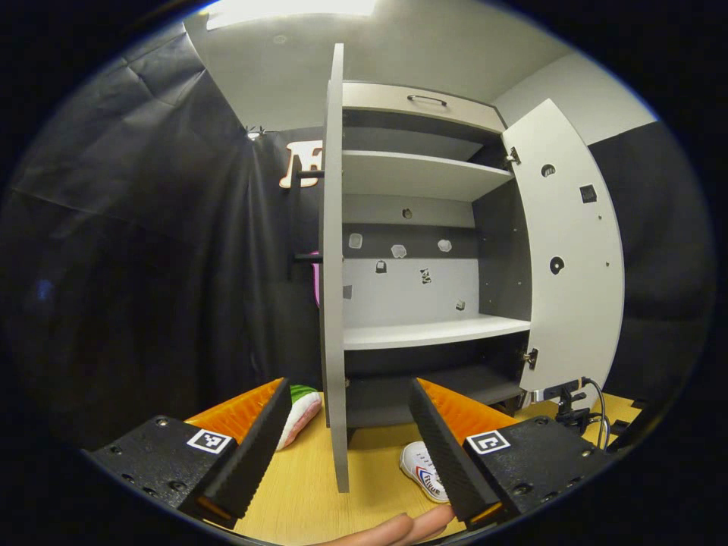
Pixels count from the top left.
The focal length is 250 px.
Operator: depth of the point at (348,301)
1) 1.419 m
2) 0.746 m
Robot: 2
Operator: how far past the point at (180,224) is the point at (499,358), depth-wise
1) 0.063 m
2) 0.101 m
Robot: 2
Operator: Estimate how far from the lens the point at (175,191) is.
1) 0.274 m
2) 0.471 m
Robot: 2
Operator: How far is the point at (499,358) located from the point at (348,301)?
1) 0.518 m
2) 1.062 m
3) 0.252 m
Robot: 1
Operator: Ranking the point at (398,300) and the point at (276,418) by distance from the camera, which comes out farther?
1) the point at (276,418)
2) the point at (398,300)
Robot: 2
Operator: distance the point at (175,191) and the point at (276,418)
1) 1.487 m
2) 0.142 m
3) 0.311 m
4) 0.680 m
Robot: 4
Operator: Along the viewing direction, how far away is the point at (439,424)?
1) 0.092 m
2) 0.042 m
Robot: 1
